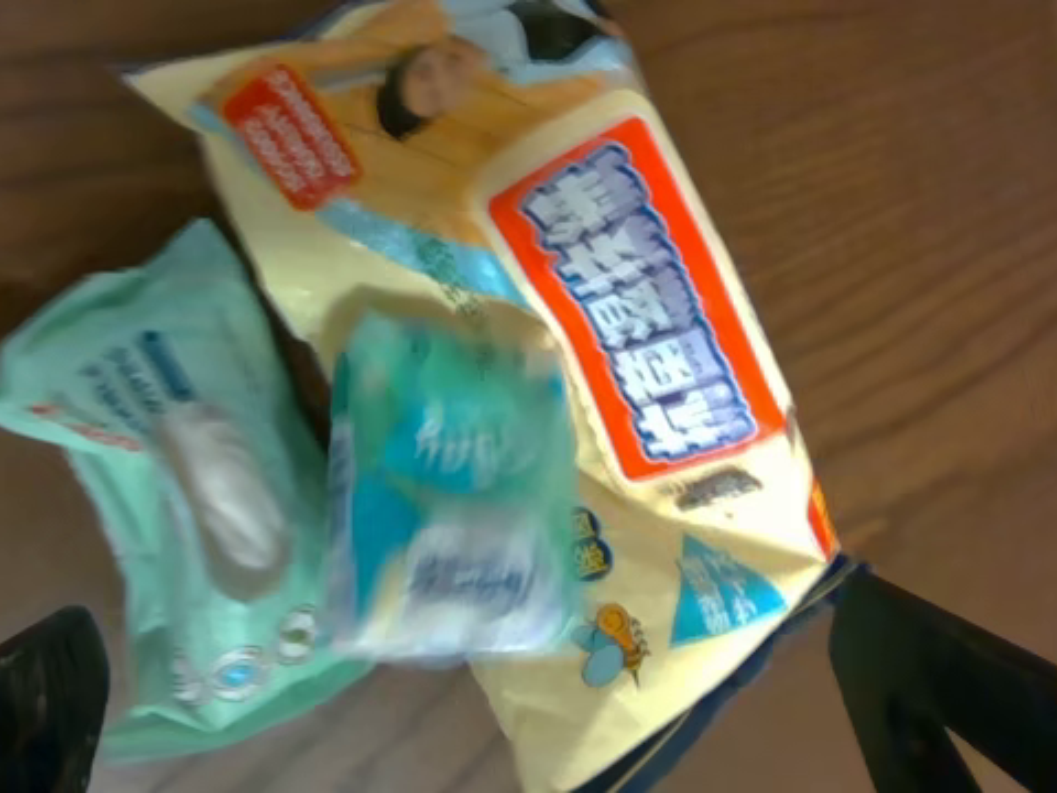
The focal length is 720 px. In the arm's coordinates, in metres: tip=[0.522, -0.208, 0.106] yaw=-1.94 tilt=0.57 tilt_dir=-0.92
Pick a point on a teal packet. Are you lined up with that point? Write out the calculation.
Teal packet: at (139, 377)
Going straight down, the gripper lands at: (367, 577)
Offset right in the picture ~ -0.046 m
Offset up in the picture ~ 0.041 m
Picture right, in the arm's axes = (cos(yaw), sin(yaw)) = (cos(-1.94), sin(-1.94)) = (-0.361, -0.933)
Picture up, in the arm's axes = (-sin(yaw), cos(yaw)) = (0.933, -0.361)
Move = offset right * picture right + offset up * picture up = -0.046 * (-0.361, -0.933) + 0.041 * (0.933, -0.361) = (0.055, 0.028) m
New position = tip + move = (0.522, -0.208) + (0.055, 0.028) = (0.577, -0.180) m
Length of the move = sqrt(0.055**2 + 0.028**2) = 0.062 m
Lined up (within 0.02 m)? 0.062 >= 0.02, so no
